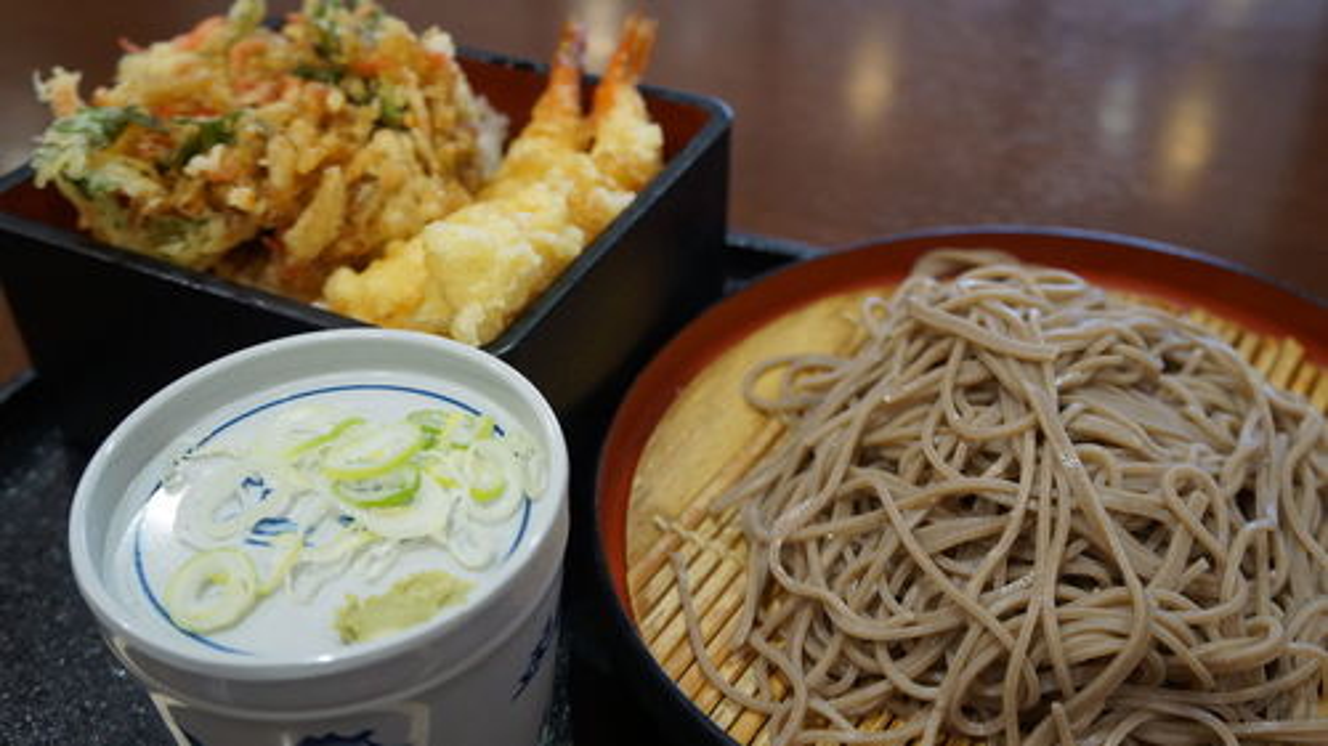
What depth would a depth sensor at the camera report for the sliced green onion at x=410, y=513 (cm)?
34.5 cm.
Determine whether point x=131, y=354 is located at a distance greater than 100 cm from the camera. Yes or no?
No.
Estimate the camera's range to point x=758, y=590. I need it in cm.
43.3 cm.
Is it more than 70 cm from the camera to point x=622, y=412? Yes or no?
No.
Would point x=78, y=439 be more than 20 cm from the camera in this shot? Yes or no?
Yes.
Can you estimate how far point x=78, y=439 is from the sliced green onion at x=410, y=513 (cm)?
19.8 cm.
